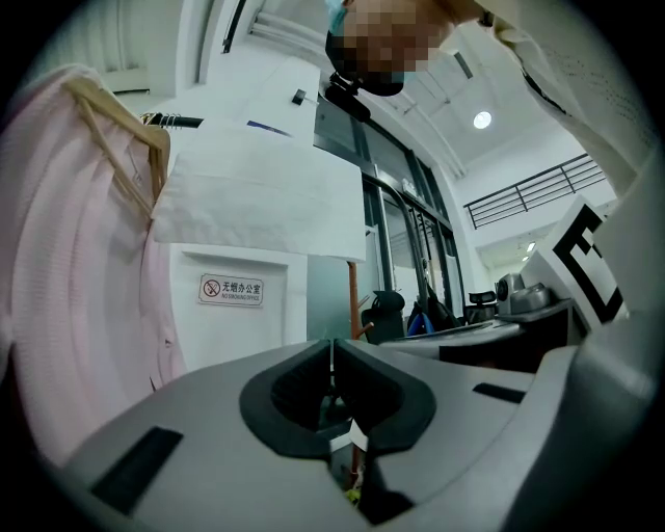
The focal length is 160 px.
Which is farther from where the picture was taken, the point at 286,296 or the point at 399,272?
the point at 399,272

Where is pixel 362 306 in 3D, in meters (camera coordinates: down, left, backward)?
(0.342, -0.250, -1.224)

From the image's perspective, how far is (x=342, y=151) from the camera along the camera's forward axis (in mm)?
1413

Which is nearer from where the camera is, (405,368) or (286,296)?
(405,368)

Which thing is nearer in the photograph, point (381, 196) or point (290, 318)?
point (290, 318)

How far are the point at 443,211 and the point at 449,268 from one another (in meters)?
1.35

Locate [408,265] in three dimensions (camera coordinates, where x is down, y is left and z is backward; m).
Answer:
(0.023, -0.896, -1.701)

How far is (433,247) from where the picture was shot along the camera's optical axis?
208.1 cm

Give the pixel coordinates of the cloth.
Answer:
(260, 197)

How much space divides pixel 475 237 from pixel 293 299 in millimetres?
4281

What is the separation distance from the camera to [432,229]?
7.205ft

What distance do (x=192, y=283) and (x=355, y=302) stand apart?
2.156 ft

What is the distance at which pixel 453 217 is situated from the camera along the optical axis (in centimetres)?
291.3

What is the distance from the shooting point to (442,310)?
1.288 ft

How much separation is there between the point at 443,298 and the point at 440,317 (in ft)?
7.05

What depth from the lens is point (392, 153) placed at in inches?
94.84

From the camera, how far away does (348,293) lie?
123.5 centimetres

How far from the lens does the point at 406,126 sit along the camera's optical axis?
2498mm

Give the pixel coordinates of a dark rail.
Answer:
(176, 123)
